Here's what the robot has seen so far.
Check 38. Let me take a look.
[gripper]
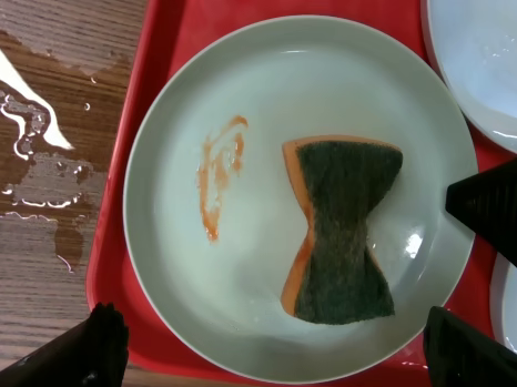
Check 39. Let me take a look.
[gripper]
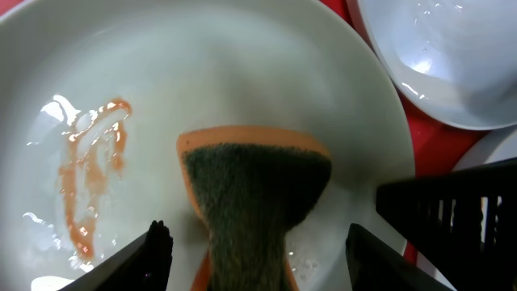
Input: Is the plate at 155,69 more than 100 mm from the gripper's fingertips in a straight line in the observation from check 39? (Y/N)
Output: N
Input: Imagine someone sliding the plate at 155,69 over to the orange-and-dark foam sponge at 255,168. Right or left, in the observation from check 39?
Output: right
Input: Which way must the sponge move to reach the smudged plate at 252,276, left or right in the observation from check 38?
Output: left
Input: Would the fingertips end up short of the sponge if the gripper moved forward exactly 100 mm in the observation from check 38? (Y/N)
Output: N
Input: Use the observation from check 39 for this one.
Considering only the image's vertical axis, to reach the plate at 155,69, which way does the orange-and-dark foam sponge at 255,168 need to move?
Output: up
